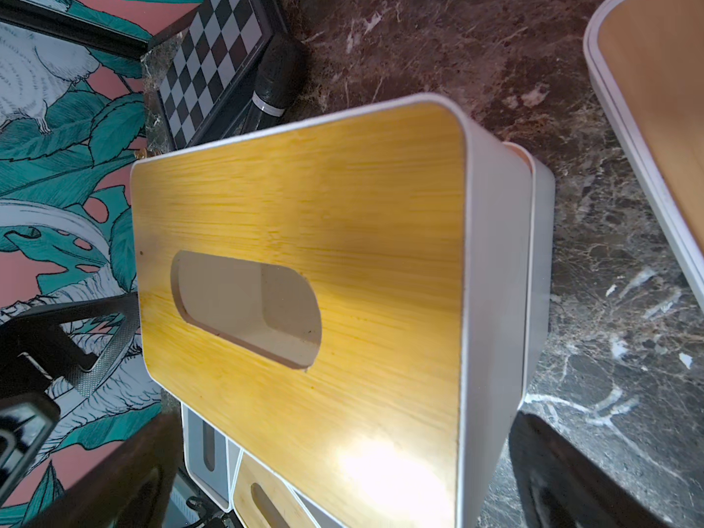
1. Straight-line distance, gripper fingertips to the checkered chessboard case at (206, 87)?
43.0 cm.
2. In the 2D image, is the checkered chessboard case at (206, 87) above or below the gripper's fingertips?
Above.
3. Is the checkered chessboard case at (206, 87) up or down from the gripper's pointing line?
Up.
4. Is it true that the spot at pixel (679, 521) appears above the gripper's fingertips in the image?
No.
